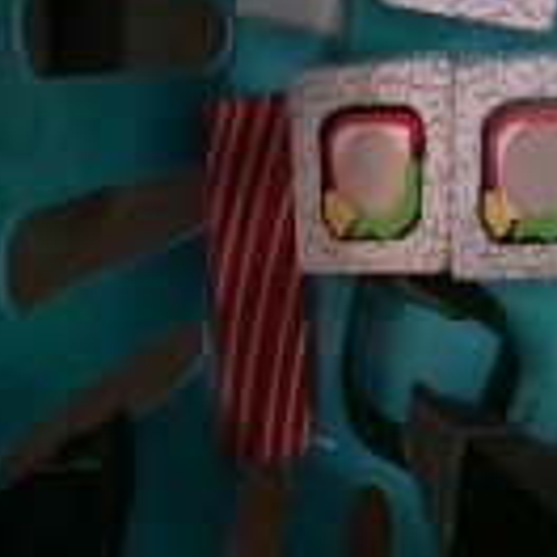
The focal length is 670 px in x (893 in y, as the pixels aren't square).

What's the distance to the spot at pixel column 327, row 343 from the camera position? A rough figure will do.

about 19 centimeters

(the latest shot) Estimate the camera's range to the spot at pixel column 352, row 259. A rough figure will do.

about 17 centimeters

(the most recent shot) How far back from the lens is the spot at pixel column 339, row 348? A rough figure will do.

about 19 centimeters

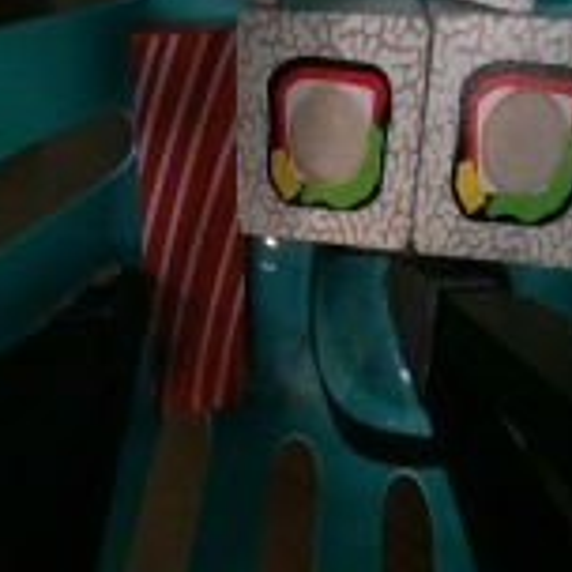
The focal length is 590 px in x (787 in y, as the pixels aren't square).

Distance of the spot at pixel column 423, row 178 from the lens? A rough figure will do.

about 13 centimeters

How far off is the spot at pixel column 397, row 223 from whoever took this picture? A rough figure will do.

about 13 centimeters

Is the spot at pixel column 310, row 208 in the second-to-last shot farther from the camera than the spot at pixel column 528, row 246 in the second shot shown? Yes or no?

yes

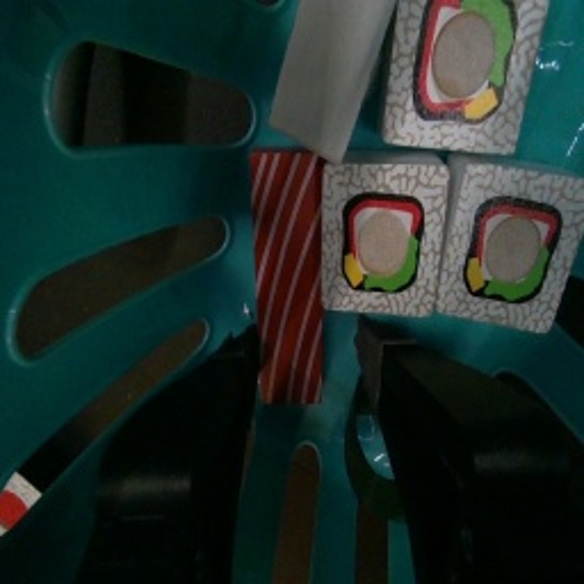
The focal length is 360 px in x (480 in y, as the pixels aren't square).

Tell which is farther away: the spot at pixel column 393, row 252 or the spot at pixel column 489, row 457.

the spot at pixel column 393, row 252

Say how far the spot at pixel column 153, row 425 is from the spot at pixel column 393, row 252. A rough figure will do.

about 8 centimeters

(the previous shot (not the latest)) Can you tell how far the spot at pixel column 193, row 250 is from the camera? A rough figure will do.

about 14 centimeters

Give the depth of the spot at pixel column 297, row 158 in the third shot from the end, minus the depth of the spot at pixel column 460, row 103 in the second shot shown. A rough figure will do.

5 centimeters

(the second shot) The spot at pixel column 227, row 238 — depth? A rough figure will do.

about 14 centimeters

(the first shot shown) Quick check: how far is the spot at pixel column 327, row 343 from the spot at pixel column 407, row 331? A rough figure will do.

about 2 centimeters

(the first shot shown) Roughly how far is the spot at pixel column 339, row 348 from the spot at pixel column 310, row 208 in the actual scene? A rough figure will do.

about 4 centimeters

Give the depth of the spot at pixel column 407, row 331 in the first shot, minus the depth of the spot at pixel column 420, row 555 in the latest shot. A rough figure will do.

9 centimeters

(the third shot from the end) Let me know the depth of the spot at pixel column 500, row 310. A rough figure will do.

about 18 centimeters

